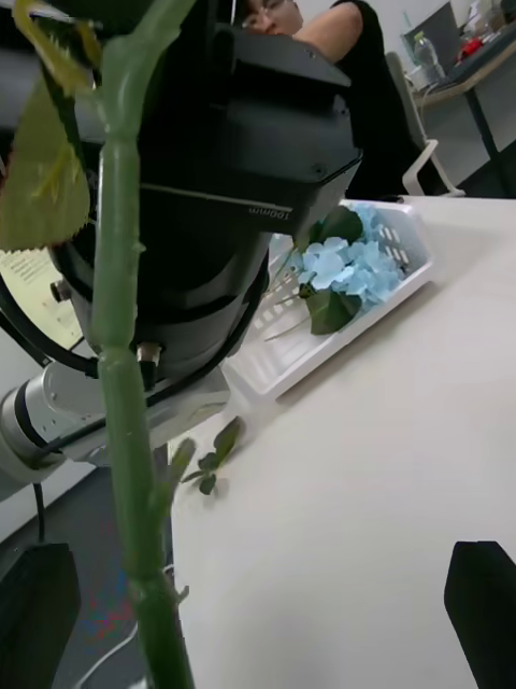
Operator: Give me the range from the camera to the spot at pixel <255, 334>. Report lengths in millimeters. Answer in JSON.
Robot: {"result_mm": 869}
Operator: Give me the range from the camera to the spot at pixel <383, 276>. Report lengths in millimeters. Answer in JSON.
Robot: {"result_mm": 632}
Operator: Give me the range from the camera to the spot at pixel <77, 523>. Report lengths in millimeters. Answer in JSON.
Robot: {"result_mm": 2371}
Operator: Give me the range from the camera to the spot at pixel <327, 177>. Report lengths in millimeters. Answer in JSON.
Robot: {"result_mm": 119}
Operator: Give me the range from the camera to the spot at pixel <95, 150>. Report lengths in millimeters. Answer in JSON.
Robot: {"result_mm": 110}
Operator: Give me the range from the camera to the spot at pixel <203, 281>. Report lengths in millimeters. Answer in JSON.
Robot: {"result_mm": 158}
